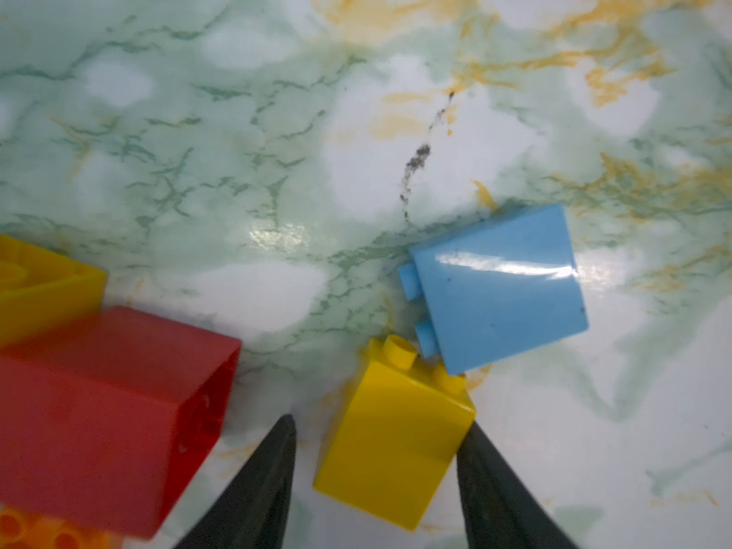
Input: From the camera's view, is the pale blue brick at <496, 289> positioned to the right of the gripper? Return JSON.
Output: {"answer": true}
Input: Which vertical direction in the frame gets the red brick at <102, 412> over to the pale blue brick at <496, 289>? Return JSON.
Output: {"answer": "up"}
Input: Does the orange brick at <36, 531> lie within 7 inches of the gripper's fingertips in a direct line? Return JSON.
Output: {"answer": true}
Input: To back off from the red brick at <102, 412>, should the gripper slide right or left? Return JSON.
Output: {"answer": "right"}
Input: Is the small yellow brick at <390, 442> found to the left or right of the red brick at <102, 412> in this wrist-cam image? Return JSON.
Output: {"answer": "right"}
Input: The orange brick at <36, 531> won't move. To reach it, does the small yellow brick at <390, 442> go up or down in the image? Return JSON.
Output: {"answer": "down"}
